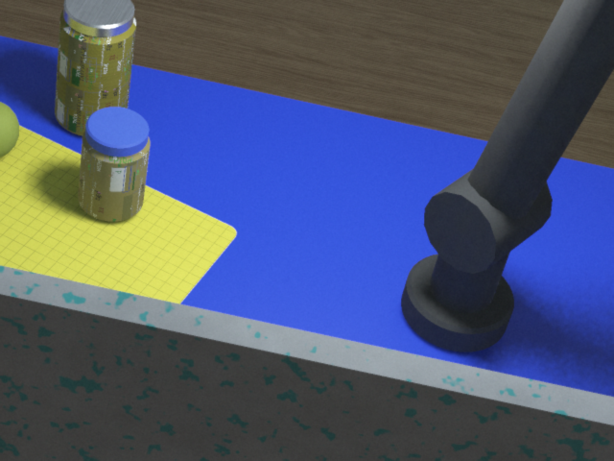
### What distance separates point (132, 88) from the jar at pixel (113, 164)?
24 cm

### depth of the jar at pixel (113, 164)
143 cm

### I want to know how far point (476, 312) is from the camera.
143 cm

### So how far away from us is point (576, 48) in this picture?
118 cm

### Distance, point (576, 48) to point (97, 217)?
54 cm

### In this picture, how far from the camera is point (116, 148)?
142 cm

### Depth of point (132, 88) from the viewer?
165 cm

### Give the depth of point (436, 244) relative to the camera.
138 cm

